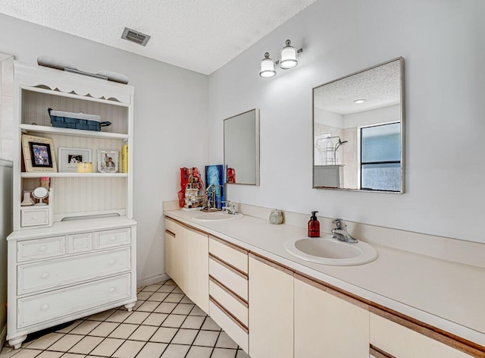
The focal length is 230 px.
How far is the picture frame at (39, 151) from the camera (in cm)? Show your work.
Opposite edges: (39, 136), (39, 172)
Actual span ≈ 30.2 cm
Span in the image = 172 − 136 = 36 px
Depth = focal length × actual span ÷ span in the image = 230 × 30.2 ÷ 36 = 192.9 cm
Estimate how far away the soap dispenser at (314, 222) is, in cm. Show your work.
Opposite edges: (313, 210), (313, 237)
Actual span ≈ 17.9 cm
Span in the image = 237 − 210 = 27 px
Depth = focal length × actual span ÷ span in the image = 230 × 17.9 ÷ 27 = 152.5 cm
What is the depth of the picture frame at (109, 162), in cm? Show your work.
Opposite edges: (107, 150), (107, 172)
Actual span ≈ 22.6 cm
Span in the image = 172 − 150 = 22 px
Depth = focal length × actual span ÷ span in the image = 230 × 22.6 ÷ 22 = 236.3 cm
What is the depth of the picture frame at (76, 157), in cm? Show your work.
Opposite edges: (57, 159), (91, 159)
Actual span ≈ 31.8 cm
Span in the image = 91 − 57 = 34 px
Depth = focal length × actual span ÷ span in the image = 230 × 31.8 ÷ 34 = 215.1 cm
